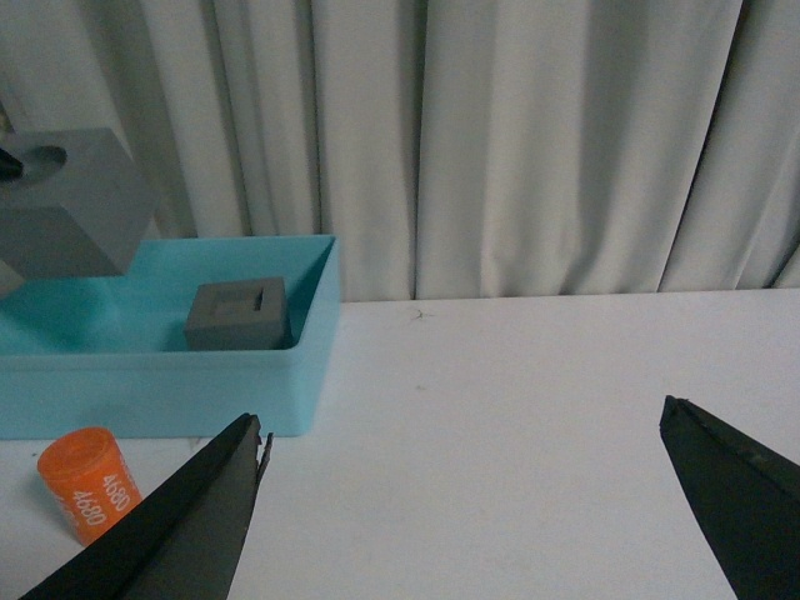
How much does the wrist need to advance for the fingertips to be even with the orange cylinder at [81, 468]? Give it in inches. 6.2 inches
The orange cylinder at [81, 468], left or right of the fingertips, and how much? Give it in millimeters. 224 millimeters left
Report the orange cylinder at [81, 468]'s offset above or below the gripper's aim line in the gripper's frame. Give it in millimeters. 192 millimeters down
